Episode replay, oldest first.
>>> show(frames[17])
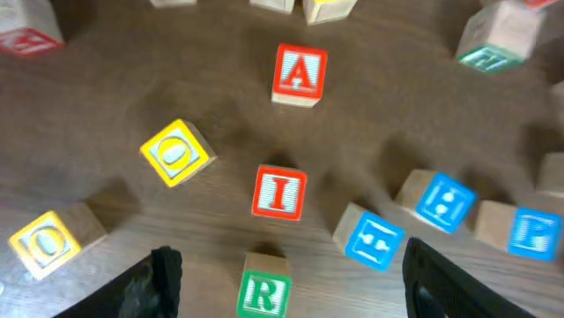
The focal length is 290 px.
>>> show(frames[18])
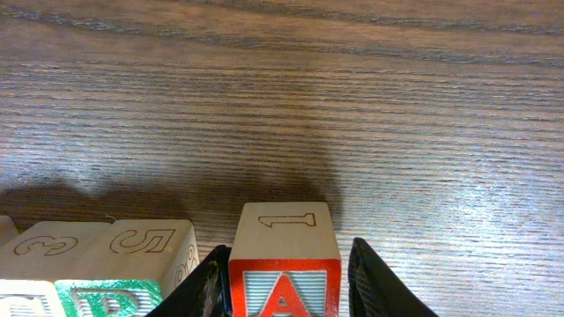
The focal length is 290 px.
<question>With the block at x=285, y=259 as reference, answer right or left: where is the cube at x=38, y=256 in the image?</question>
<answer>left</answer>
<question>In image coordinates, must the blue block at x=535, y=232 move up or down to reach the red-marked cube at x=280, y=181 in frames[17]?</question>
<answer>up</answer>
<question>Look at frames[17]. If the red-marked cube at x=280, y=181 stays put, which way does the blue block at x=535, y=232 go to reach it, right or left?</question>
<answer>left</answer>
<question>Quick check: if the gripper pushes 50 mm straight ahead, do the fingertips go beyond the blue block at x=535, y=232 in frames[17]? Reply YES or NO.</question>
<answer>NO</answer>
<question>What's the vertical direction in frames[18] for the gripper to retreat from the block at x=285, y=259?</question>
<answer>down</answer>
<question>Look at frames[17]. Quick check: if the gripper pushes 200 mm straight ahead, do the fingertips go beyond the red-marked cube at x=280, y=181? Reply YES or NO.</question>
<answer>YES</answer>
